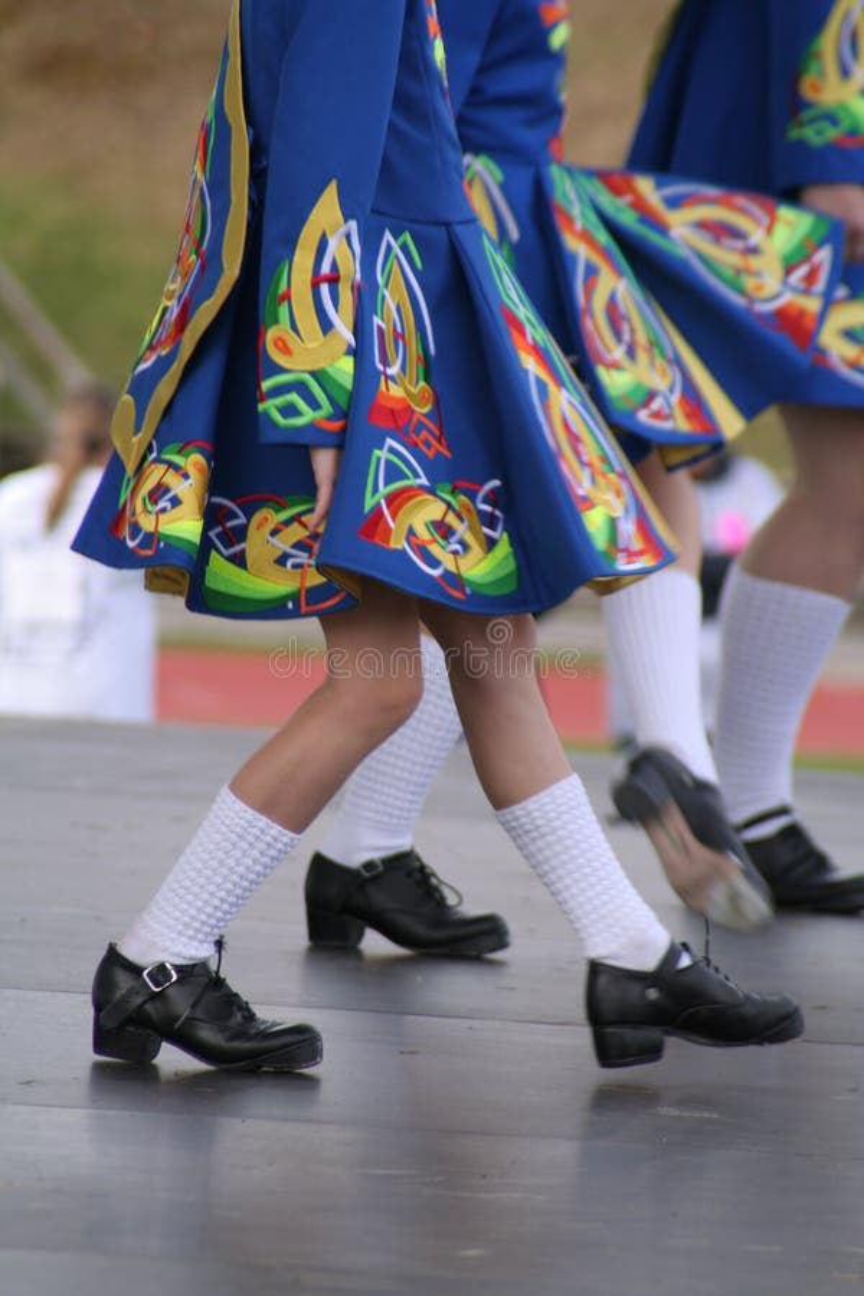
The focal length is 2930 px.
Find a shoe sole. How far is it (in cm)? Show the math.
Location: (654, 1040)
Edge pixels: (595, 1049), (802, 1030)
Span in pixels = sqrt((802 - 595)^2 + (1049 - 1030)^2) = 208 px
Actual span: about 19.3 cm
Depth = focal length * actual span / span in pixels = 2930 * 19.3 / 208 = 271.9 cm
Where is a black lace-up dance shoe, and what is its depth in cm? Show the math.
Location: (190, 1020)
Edge pixels: (95, 994), (320, 1054)
Span in pixels = sqrt((320 - 95)^2 + (1054 - 994)^2) = 233 px
Actual span: about 21.3 cm
Depth = focal length * actual span / span in pixels = 2930 * 21.3 / 233 = 267.8 cm
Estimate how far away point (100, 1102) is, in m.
2.56
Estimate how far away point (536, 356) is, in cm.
270.8
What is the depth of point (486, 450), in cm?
268.9
